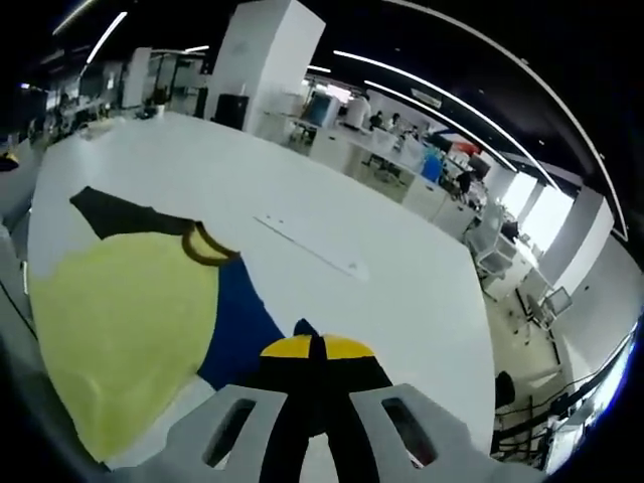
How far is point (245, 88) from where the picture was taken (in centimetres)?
216.4

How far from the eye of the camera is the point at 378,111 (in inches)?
210.04

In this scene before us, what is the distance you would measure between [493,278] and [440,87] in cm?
417.1

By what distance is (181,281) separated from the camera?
0.295m

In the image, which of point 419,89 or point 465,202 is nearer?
point 465,202

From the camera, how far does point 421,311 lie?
42.8 centimetres

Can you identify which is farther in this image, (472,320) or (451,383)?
(472,320)

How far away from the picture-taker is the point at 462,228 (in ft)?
6.380

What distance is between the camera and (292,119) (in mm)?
2210

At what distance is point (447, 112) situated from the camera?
428.8 cm

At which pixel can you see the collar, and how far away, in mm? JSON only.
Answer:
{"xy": [206, 248], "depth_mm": 368}

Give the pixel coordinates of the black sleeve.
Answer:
[116, 211]

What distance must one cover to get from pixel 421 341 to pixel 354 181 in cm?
75.5

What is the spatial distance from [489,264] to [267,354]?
7.182 feet

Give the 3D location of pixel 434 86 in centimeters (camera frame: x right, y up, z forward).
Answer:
(255.2, 345.9, 322.8)

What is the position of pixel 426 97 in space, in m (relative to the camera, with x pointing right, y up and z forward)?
(2.955, 3.999, 4.289)

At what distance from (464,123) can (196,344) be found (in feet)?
21.820

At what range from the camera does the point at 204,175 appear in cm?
57.5

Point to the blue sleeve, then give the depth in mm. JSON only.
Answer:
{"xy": [242, 332], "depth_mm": 274}
